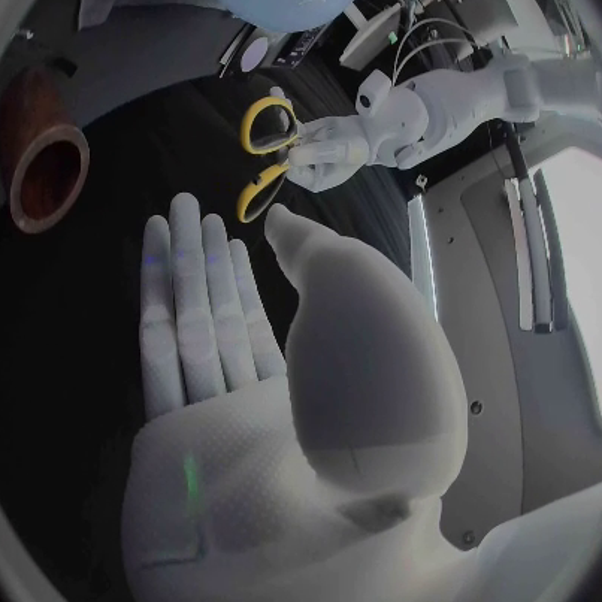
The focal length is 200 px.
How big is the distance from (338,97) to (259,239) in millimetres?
1888

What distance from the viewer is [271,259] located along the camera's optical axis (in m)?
0.71

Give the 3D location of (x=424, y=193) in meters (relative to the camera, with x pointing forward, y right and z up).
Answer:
(2.282, 1.714, 1.154)

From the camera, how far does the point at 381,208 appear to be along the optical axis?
1.63 metres

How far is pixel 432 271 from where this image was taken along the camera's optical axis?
1689 mm

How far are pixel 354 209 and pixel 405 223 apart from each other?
1271 mm

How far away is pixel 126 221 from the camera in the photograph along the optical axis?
0.40 m

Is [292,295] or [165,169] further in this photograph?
[292,295]

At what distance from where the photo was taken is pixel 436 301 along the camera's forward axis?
1.51m

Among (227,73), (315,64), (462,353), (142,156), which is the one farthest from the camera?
(315,64)

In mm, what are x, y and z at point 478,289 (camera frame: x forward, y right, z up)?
(1229, 1413, 49)

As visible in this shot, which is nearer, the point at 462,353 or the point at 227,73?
the point at 227,73

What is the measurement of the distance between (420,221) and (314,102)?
169.4 centimetres

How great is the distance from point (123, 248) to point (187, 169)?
0.30 metres

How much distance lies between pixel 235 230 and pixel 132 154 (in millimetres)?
401

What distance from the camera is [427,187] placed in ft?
7.35

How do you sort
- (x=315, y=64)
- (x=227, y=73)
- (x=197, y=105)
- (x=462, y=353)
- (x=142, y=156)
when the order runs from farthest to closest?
(x=315, y=64) > (x=462, y=353) > (x=197, y=105) > (x=142, y=156) > (x=227, y=73)

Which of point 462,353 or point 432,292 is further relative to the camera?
point 432,292

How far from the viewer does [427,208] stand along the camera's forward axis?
6.964 ft

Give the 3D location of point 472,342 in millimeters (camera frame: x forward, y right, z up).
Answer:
(1116, 1218, -260)

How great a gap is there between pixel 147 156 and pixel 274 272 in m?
0.54

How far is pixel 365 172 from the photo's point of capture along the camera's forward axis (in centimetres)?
153.2

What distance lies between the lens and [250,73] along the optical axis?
367mm
